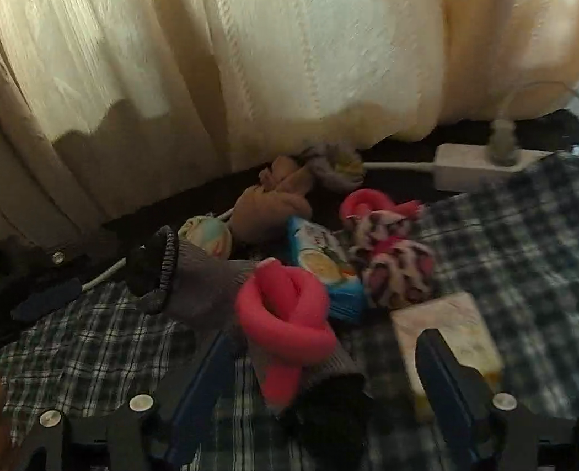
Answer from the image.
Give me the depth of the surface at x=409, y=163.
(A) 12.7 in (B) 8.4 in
A
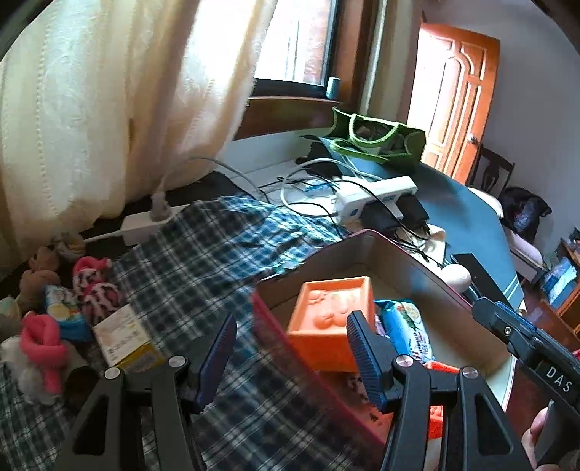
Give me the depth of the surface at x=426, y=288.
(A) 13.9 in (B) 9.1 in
B
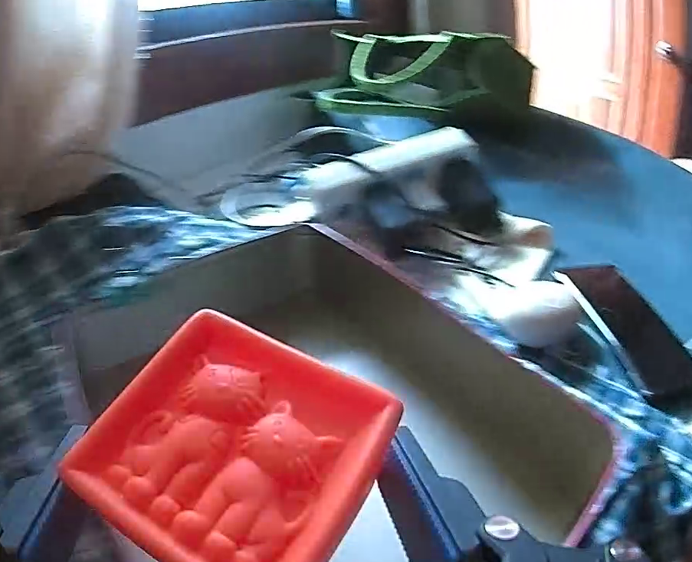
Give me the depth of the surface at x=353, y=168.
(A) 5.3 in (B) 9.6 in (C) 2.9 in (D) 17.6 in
D
